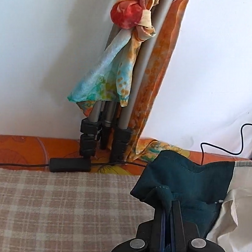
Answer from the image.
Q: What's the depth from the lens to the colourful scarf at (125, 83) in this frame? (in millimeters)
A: 222 millimeters.
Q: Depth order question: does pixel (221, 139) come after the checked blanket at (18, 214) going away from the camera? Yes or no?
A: Yes.
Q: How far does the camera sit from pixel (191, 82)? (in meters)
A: 0.299 meters.
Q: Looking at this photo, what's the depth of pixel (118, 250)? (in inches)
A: 2.6 inches.
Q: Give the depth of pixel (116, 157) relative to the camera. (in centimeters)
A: 29.6 centimeters.
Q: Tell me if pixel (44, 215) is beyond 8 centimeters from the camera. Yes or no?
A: Yes.
